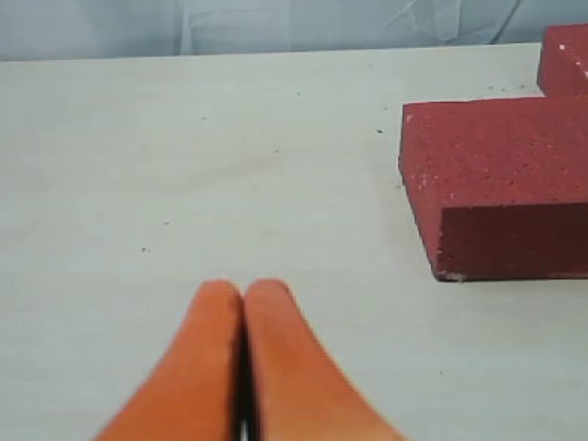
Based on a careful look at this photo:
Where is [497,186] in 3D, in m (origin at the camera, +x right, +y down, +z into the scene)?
(0.108, -0.019, 0.404)

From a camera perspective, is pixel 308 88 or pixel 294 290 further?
pixel 308 88

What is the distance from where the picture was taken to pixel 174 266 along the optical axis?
43.1 cm

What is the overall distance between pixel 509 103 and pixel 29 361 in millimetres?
326

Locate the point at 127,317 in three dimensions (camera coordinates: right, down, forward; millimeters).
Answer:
(-89, 52, 397)

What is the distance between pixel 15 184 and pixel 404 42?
0.413 metres

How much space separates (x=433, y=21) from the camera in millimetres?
724

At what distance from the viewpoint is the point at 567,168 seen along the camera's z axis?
0.417 m

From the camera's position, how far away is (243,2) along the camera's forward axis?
0.707m

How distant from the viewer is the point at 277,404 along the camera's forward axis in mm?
83

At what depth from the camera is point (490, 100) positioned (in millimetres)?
484

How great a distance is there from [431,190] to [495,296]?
65 millimetres

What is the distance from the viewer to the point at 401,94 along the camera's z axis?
1.985ft

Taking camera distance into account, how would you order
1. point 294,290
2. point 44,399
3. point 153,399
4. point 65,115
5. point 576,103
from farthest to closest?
point 65,115, point 576,103, point 294,290, point 44,399, point 153,399

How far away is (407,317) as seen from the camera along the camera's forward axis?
39.6cm

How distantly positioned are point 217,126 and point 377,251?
0.189m

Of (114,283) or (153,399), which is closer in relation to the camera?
(153,399)

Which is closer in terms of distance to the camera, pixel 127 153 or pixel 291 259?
pixel 291 259

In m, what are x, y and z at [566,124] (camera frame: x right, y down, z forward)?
(0.163, -0.058, 0.456)

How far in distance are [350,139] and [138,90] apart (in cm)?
20.0

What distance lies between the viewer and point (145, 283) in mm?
419

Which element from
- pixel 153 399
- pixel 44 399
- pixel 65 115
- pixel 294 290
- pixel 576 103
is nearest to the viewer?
pixel 153 399

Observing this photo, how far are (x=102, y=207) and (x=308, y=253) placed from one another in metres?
0.144
